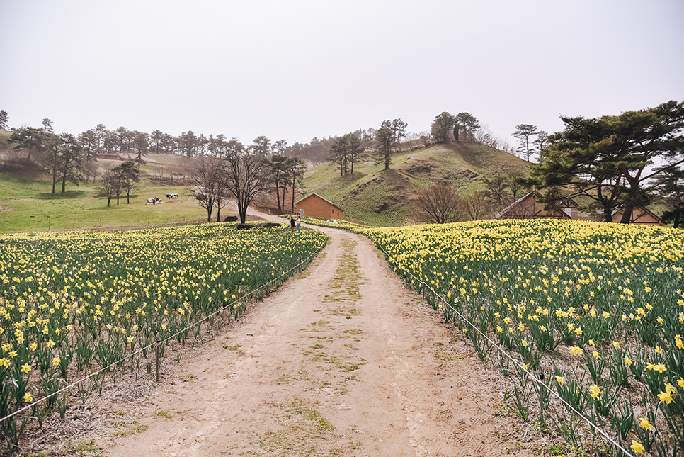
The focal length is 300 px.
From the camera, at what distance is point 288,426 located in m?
3.34

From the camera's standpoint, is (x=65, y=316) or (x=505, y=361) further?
(x=65, y=316)

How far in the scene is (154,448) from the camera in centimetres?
304

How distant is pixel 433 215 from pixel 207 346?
4606cm

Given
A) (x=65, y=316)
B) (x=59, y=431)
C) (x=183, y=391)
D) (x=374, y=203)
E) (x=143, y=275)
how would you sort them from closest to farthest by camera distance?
(x=59, y=431) → (x=183, y=391) → (x=65, y=316) → (x=143, y=275) → (x=374, y=203)

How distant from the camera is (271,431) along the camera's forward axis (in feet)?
10.8

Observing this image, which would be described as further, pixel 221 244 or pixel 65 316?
pixel 221 244

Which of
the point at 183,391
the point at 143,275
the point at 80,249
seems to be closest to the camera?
the point at 183,391

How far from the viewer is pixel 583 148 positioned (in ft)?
84.3

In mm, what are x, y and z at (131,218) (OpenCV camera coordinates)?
(-35233, -1658, 51000)

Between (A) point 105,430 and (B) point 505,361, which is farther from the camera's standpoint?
(B) point 505,361

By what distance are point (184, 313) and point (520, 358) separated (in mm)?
6271

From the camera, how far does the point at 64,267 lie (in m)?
10.3

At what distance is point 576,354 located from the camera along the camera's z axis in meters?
4.43

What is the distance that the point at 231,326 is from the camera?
682 centimetres

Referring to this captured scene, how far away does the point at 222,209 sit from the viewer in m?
64.9

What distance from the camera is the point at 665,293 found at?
497cm

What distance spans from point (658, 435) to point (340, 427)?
9.08 feet

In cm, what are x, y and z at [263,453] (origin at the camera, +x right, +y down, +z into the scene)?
(-76, 217, 295)

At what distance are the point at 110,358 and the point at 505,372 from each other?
556 centimetres

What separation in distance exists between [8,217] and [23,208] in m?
7.55

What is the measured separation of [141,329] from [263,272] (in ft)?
16.1

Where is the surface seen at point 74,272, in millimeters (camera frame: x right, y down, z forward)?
(-8424, 1383, 9609)
